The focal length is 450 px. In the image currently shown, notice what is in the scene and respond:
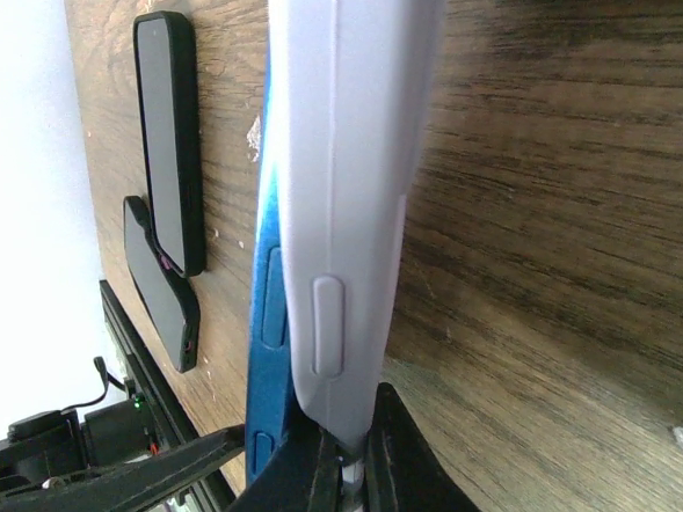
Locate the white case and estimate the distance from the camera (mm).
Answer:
[347,145], 39 mm

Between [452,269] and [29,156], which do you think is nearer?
[452,269]

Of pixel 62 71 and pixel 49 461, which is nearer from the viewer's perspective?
pixel 49 461

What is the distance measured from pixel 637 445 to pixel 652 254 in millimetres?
39

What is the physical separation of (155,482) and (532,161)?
0.362 ft

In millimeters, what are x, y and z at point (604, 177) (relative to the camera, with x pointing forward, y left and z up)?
(85, -50, 15)

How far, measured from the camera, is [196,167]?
258mm

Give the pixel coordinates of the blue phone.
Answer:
[271,317]

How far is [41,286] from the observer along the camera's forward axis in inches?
26.73

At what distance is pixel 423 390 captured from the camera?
13.9cm

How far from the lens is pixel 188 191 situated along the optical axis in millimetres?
261

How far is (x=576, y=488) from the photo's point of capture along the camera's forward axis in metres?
0.10

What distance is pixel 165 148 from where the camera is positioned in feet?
0.88

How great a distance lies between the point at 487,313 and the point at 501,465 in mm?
42

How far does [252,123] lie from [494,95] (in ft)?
0.41

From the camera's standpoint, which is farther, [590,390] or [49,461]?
[49,461]

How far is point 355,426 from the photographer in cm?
6.9

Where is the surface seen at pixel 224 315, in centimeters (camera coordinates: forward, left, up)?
(27.3, 7.0, -3.6)

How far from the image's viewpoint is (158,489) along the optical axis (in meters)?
0.10
